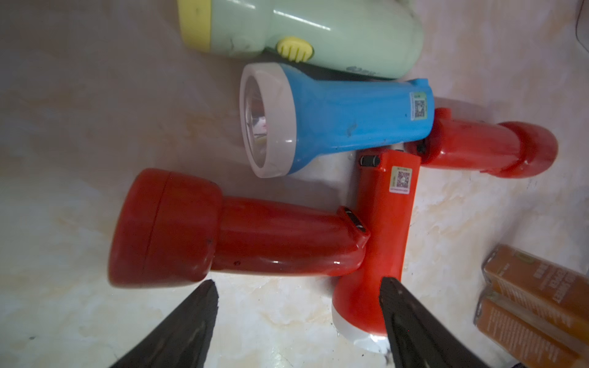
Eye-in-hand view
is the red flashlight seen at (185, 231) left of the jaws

yep

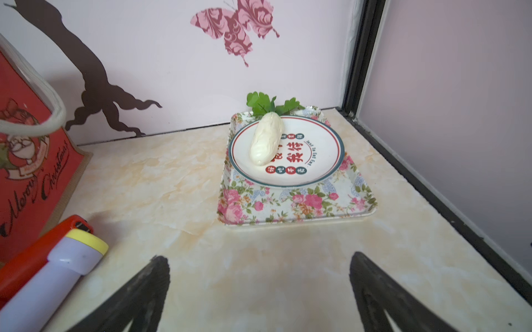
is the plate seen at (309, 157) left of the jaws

nope

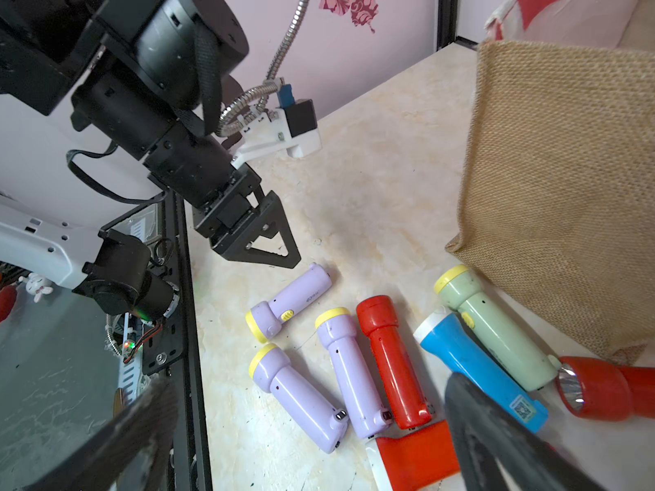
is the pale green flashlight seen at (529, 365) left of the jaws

nope

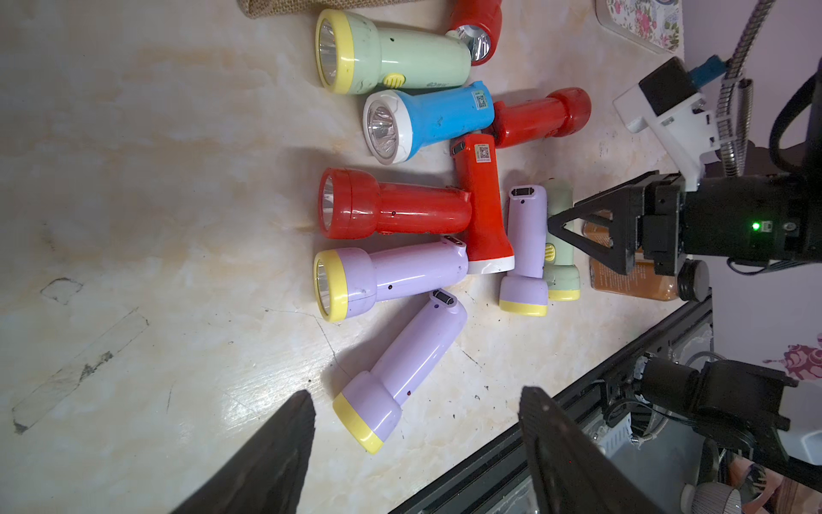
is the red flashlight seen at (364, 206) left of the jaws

yep

